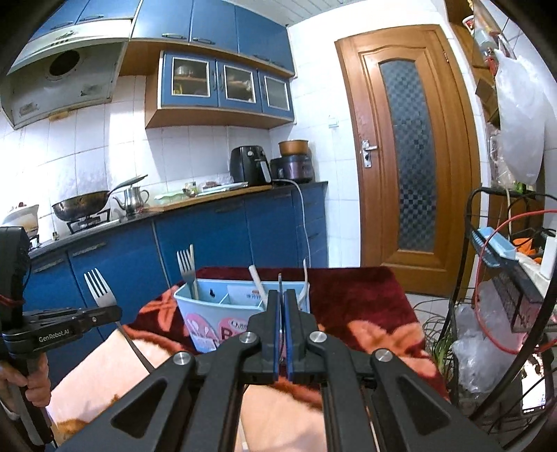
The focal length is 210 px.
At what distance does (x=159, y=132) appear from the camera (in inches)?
42.41

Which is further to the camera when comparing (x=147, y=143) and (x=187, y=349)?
(x=147, y=143)

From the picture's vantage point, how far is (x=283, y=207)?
1.268 metres

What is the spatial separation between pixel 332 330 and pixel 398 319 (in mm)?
118

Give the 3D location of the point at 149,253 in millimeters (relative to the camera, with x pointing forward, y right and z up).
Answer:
(725, -509, -46)

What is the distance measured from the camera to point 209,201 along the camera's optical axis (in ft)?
2.942

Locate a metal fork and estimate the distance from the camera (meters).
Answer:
(186, 268), 0.315 meters

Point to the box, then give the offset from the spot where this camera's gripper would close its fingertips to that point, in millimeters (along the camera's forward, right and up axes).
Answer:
[209,313], offset (130, -93, -58)

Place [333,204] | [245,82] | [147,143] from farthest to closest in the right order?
1. [333,204]
2. [245,82]
3. [147,143]

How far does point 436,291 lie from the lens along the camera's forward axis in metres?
1.144

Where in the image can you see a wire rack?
(494, 278)

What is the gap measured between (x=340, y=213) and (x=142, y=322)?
146.3 cm

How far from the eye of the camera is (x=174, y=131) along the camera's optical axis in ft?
3.777

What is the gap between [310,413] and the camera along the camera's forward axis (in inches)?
7.17

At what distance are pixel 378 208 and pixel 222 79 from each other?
51.10 inches

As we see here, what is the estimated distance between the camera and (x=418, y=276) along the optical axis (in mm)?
1204

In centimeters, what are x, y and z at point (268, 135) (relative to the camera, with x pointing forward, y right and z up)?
(175.3, -9.3, 95.8)

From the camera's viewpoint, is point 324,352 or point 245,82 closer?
point 324,352

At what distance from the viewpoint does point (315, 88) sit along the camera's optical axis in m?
1.326

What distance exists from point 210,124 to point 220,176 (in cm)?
40.0
